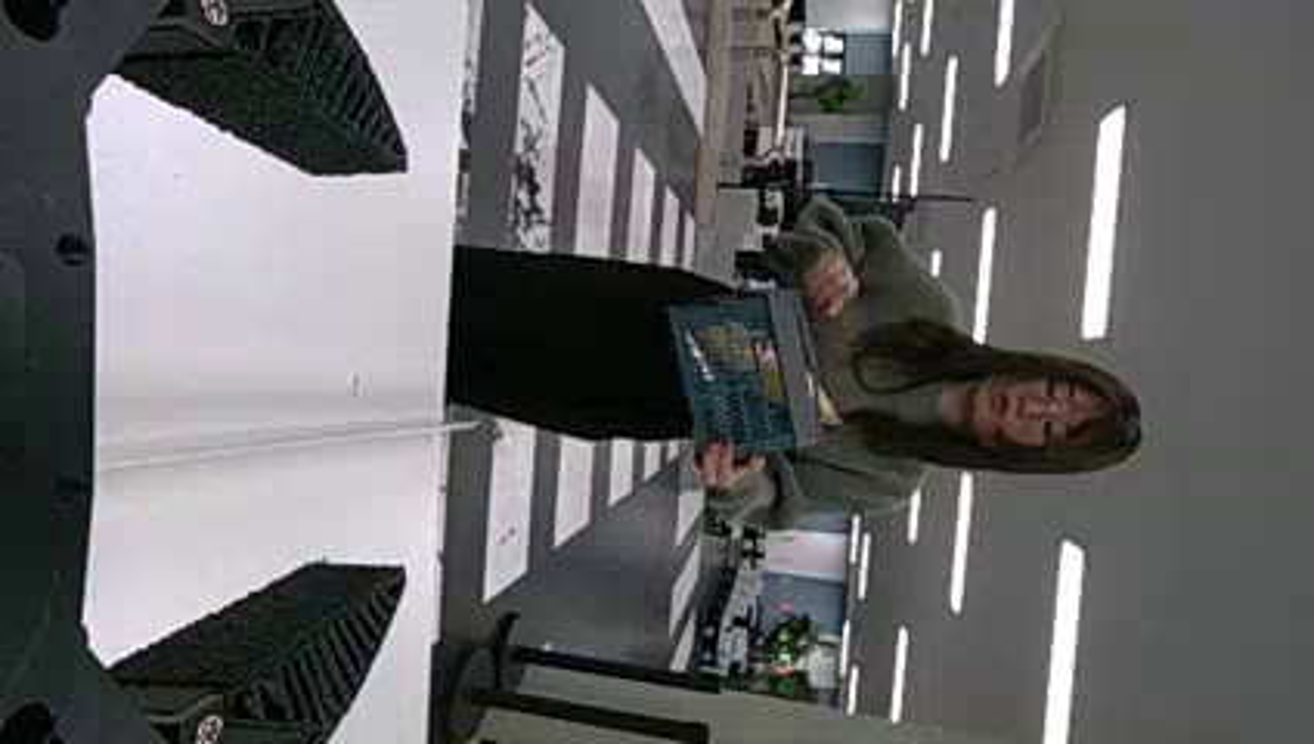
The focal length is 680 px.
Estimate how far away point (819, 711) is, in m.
2.87
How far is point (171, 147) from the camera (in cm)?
36.5
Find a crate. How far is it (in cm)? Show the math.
Pixel: (745, 354)
Edges: (687, 388), (812, 362)
Size in the image = √((812 - 687)² + (388 - 362)²) = 128 px
Actual size ≈ 16.0 cm
Depth = focal length × actual size / size in the image = 680 × 16.0 / 128 = 85.0 cm
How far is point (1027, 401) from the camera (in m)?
1.03
